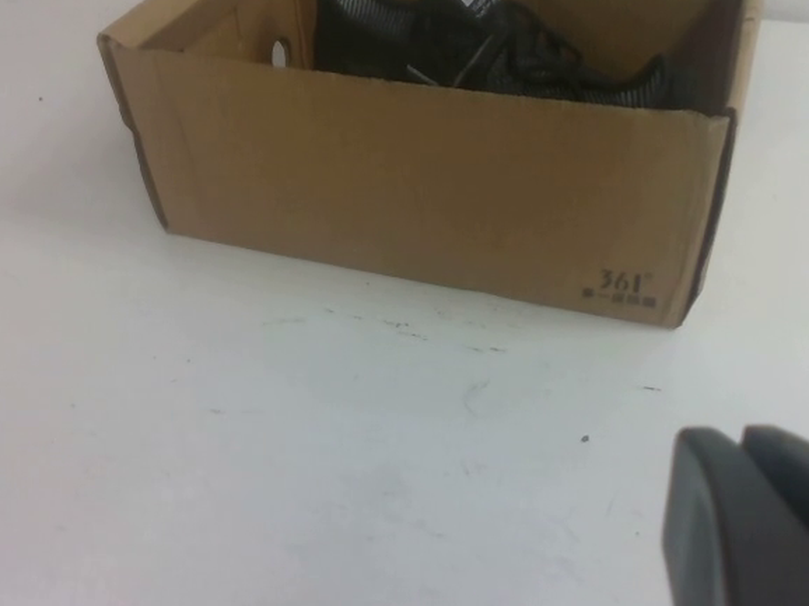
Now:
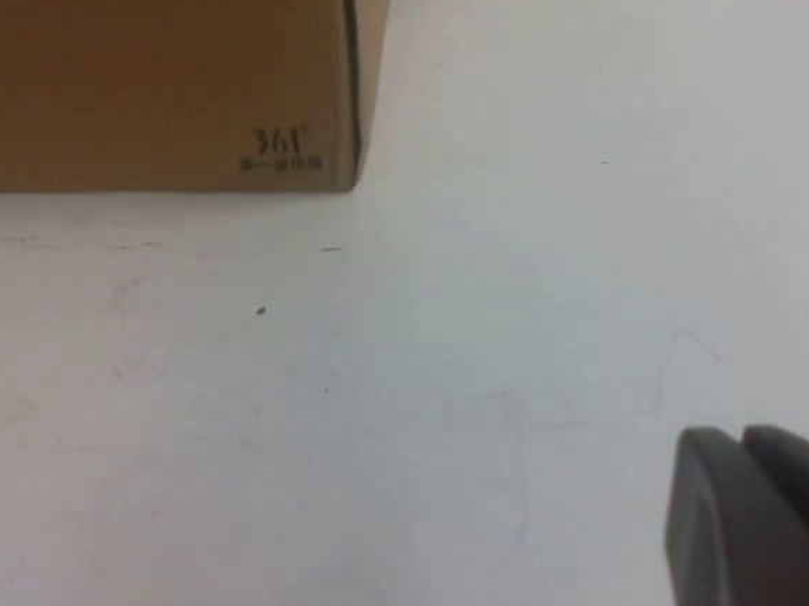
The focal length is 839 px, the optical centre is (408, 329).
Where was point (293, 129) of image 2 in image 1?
[637, 275]
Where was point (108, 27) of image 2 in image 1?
[506, 175]
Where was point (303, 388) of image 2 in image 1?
[612, 524]
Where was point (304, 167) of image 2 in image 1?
[638, 303]
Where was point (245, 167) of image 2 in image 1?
[586, 294]
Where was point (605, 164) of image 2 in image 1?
out of view
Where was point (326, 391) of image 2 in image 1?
[632, 532]
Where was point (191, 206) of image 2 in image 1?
[533, 319]
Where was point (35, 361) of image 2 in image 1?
[404, 443]
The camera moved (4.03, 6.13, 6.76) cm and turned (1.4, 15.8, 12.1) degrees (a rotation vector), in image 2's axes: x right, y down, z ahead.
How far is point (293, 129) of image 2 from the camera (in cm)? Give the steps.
In image 1: (637, 275)
Lens distortion: small
Without the rotation = (637, 275) rotated by (-1.4, -15.8, -12.1) degrees = (388, 276)
Shift in y = 276 − 129 = 147 px
Pixels from centre = 276 − 329 = -53 px
Depth = (focal length × move down − pixels from centre × move ahead) / shift = (839 × 6.13 − (-53) × 6.76) / 147 = (5143.07 − (-358.28)) / 147 = 5501.35 / 147 = 37.4 cm
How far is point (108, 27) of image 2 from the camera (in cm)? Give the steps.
In image 1: (506, 175)
Lens distortion: small
Without the rotation = (506, 175) rotated by (-1.4, -15.8, -12.1) degrees = (242, 202)
Shift in y = 202 − 27 = 175 px
Pixels from centre = 202 − 329 = -127 px
Depth = (focal length × move down − pixels from centre × move ahead) / shift = (839 × 6.13 − (-127) × 6.76) / 175 = (5143.07 − (-858.52)) / 175 = 6001.59 / 175 = 34.3 cm
